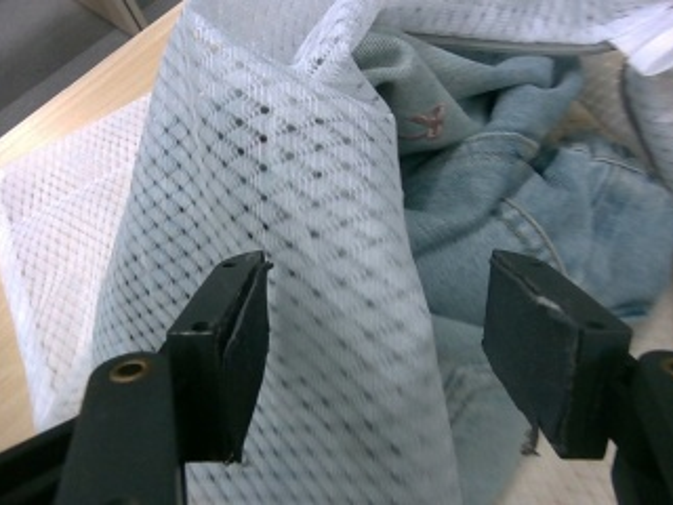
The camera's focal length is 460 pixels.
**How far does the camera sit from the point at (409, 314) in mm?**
119 mm.

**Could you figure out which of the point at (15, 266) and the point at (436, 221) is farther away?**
The point at (15, 266).

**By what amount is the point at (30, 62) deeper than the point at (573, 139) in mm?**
1467 mm.

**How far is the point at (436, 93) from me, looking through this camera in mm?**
166 mm.

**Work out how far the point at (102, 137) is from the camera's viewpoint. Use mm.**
321 mm.

